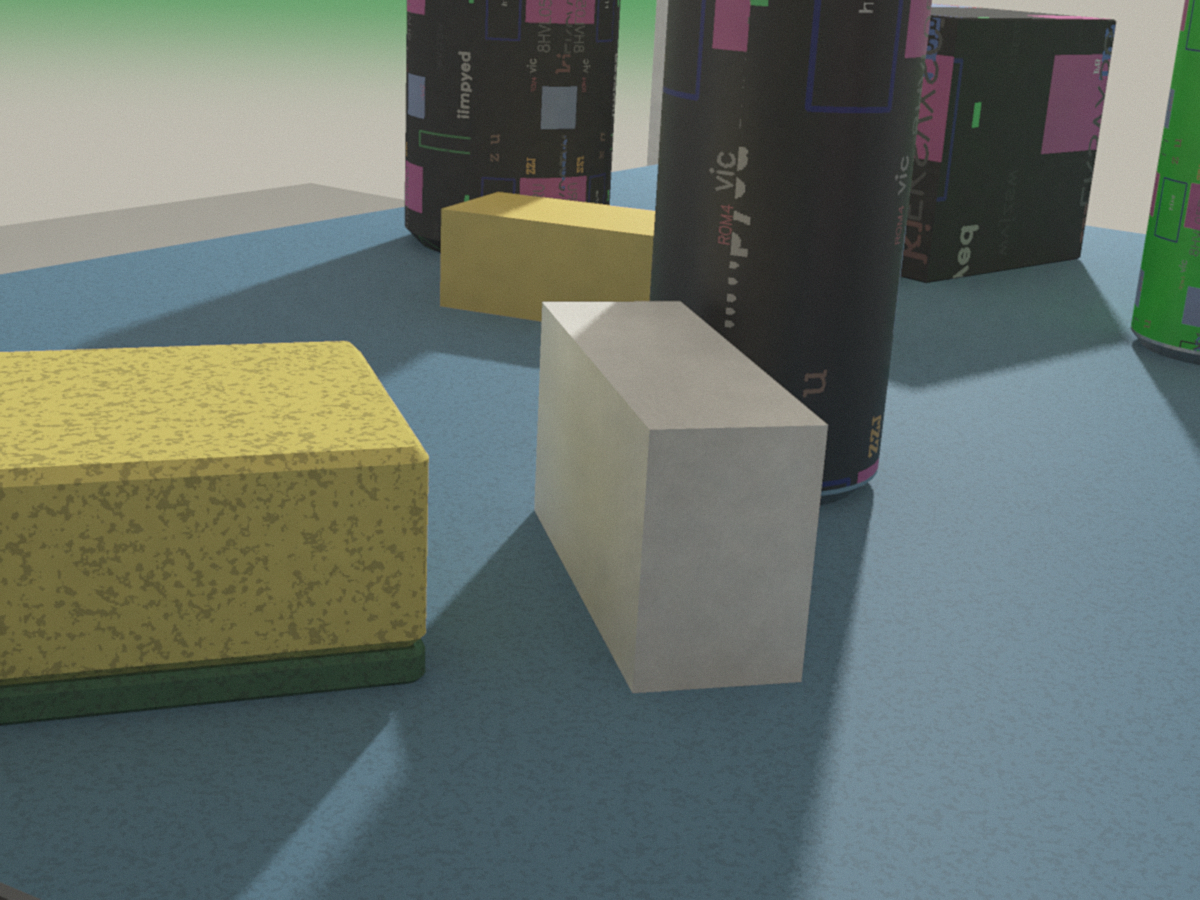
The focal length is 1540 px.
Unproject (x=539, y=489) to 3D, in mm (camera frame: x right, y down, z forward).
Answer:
(-12, 8, 310)

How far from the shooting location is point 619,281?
45.3 centimetres

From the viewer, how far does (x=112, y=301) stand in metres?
0.464

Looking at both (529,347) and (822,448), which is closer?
(822,448)

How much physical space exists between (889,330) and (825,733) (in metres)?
0.115

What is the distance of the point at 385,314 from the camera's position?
46.6 cm

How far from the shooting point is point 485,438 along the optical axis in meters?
0.358

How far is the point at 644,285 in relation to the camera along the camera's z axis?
45.1 centimetres

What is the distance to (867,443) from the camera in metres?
0.325

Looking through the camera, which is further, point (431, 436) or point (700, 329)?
point (431, 436)

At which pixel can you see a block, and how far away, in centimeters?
[677,494], 23.2 centimeters

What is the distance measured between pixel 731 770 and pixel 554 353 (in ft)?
0.328

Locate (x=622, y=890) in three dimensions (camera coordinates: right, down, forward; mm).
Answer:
(3, 55, 192)

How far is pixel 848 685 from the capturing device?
0.815ft

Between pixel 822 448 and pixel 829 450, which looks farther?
pixel 829 450

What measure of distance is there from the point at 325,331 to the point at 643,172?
0.356 meters

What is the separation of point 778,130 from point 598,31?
0.253 meters

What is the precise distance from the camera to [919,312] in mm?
505
